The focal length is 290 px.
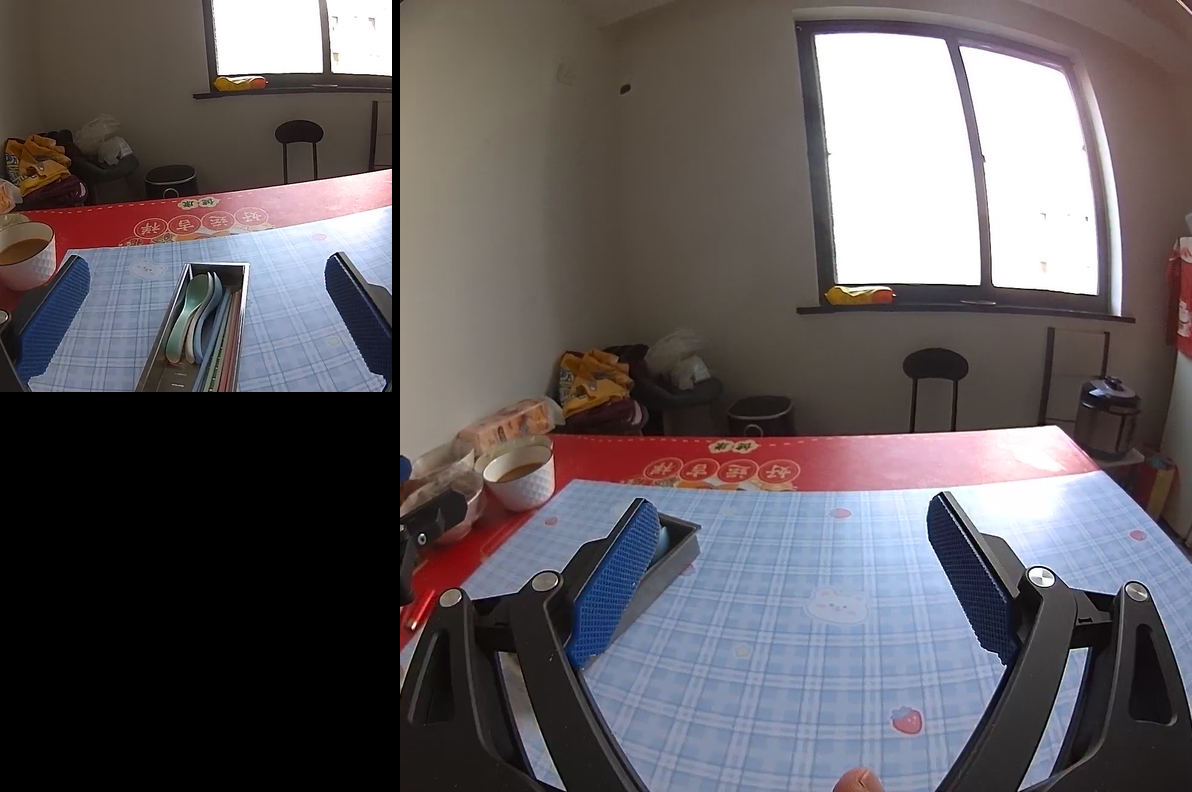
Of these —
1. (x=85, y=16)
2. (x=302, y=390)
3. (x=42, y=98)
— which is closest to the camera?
(x=302, y=390)

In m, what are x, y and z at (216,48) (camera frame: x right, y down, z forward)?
(0.100, -0.748, 1.355)

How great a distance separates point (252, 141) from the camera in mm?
1438

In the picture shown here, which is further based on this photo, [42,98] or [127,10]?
[42,98]

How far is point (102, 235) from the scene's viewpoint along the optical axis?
60.7cm

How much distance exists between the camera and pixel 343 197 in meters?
0.658

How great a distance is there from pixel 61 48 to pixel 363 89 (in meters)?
1.626

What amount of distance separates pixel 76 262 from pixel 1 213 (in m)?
0.779

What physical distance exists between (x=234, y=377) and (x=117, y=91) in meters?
1.302

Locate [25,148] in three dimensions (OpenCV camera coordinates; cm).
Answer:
(-64.7, -16.8, 96.4)

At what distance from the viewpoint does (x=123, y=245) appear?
0.570 m

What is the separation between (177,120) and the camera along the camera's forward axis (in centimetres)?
137.1

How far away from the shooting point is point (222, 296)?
0.413 metres

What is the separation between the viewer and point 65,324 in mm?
90

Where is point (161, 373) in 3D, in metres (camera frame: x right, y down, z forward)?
(-0.042, 0.208, 0.296)

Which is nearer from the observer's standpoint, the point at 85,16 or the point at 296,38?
the point at 85,16

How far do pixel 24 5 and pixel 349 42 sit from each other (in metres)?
1.797

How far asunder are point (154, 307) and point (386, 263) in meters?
0.387

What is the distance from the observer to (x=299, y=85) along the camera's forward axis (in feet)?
4.729

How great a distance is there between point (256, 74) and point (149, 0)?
2.235 feet

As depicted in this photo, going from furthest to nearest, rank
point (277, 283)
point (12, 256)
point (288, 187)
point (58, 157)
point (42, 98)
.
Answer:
point (42, 98) > point (58, 157) > point (288, 187) > point (12, 256) > point (277, 283)

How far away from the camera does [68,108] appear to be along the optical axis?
4.219 ft

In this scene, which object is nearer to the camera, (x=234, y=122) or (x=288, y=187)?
(x=288, y=187)
